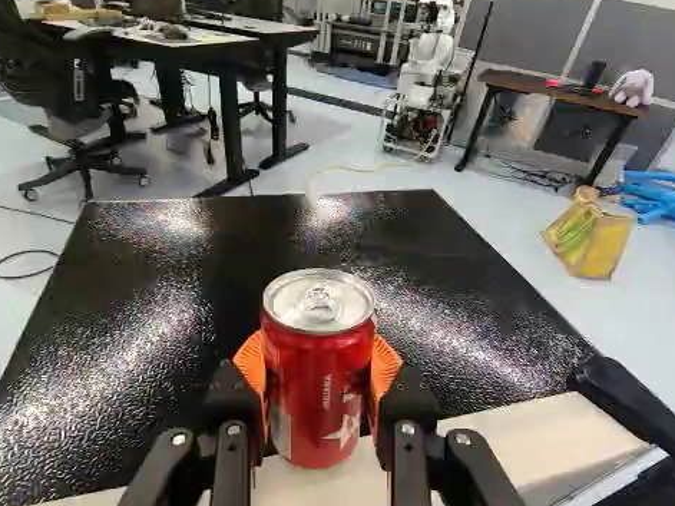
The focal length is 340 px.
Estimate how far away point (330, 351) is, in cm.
15.8
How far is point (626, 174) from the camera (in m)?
2.574
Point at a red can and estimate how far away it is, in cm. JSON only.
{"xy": [320, 311], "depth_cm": 16.4}
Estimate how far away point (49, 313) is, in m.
0.277
